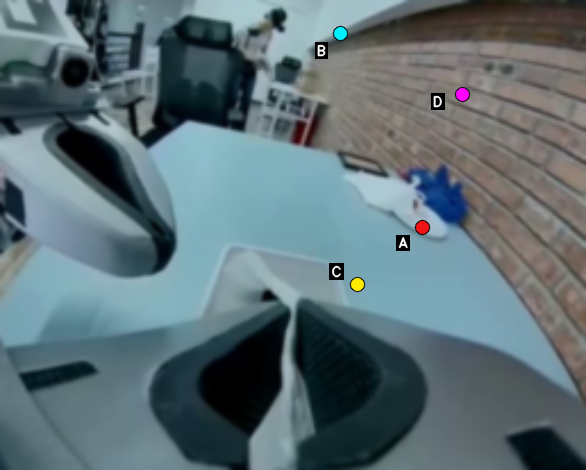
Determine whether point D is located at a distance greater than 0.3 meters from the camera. Yes.
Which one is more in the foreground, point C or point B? Point C.
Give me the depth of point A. 0.459 meters.
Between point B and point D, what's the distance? 1.715 meters.
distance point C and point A 0.271 meters.
